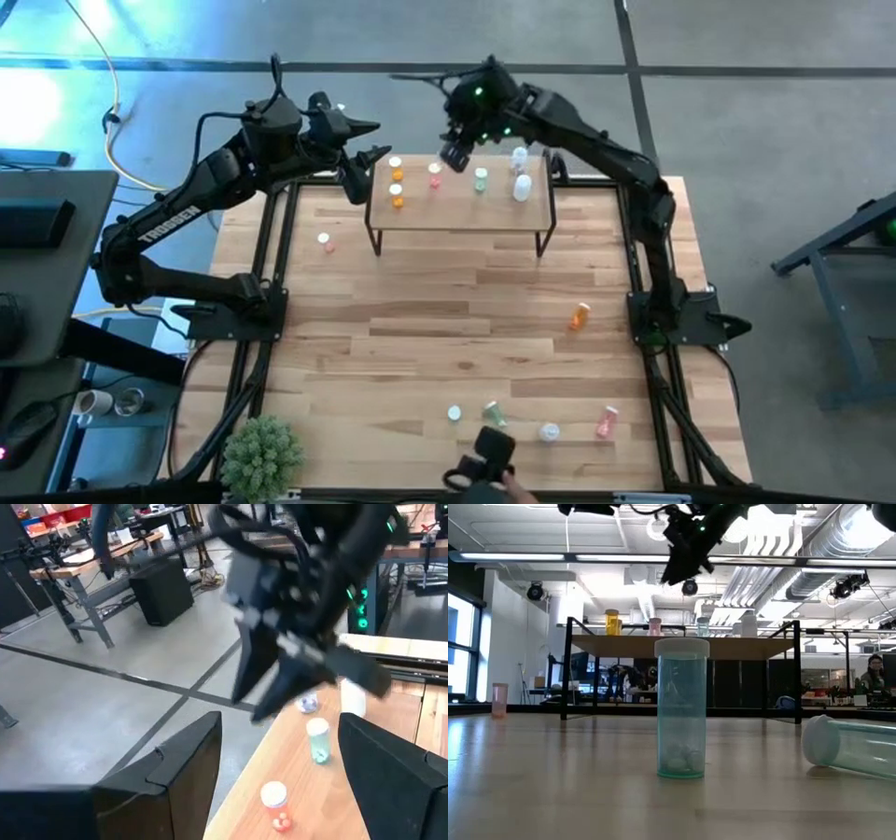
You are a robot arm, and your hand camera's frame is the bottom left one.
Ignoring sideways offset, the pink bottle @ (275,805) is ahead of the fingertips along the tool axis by 14.3 centimeters.
